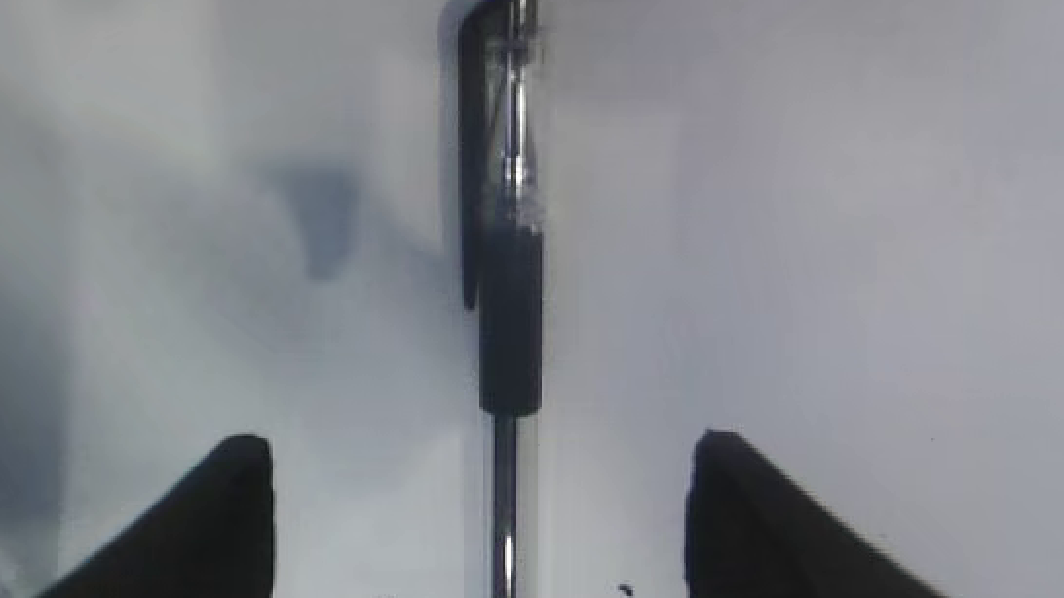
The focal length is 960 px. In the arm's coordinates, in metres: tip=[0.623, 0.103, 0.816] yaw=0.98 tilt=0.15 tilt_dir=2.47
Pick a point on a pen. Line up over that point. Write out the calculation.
Pen: at (507, 322)
Going straight down, the gripper lands at: (476, 393)
Gap right in the picture ≈ 0.005 m
Gap up in the picture ≈ 0.013 m
Picture right, in the arm's axes = (cos(yaw), sin(yaw)) = (cos(0.98), sin(0.98)) = (0.557, 0.830)
Picture up, in the arm's axes = (-sin(yaw), cos(yaw)) = (-0.830, 0.557)
Move = gap right * picture right + gap up * picture up = 0.005 * (0.557, 0.830) + 0.013 * (-0.830, 0.557) = (-0.008, 0.011) m
Goal = tip + move = (0.623, 0.103) + (-0.008, 0.011) = (0.615, 0.114) m
Length of the move = sqrt((-0.008)^2 + 0.011^2) = 0.014 m
Lined up before moving (within 0.02 m)? 0.014 < 0.02, so yes
